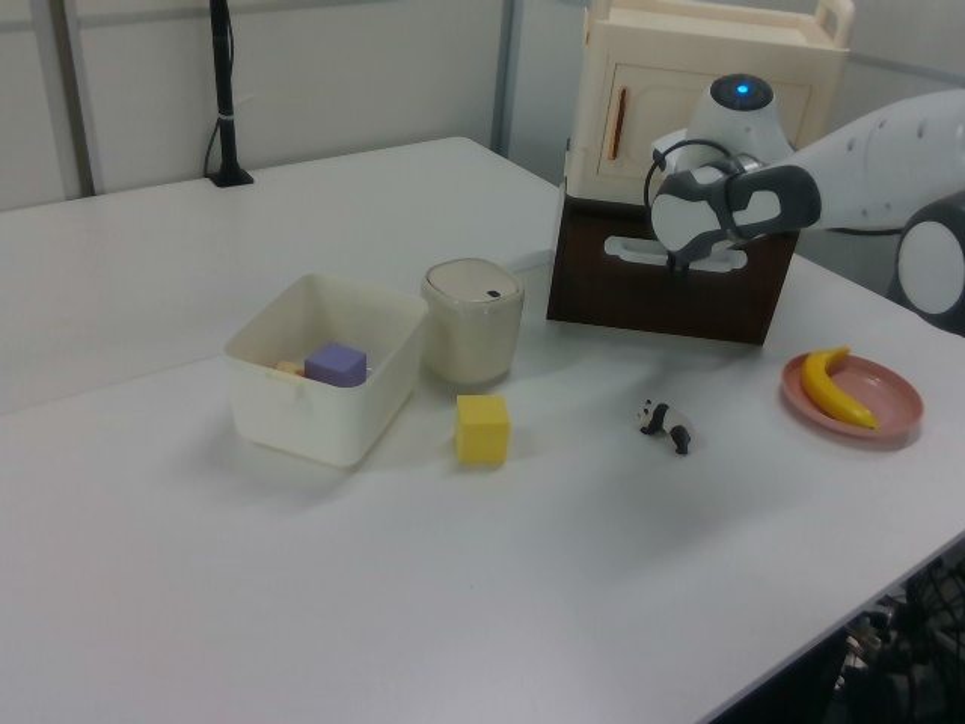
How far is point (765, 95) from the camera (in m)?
1.01
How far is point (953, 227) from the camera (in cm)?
64.0
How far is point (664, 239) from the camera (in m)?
1.03
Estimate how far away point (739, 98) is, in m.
1.01
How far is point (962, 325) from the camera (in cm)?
65.2
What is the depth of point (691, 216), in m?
0.98
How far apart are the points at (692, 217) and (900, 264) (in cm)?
31.1
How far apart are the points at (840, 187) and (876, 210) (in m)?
0.04
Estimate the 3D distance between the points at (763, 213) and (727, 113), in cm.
18.0
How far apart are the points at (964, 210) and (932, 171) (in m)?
0.09
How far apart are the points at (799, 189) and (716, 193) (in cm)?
11.1
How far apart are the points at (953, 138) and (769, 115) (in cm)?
32.7
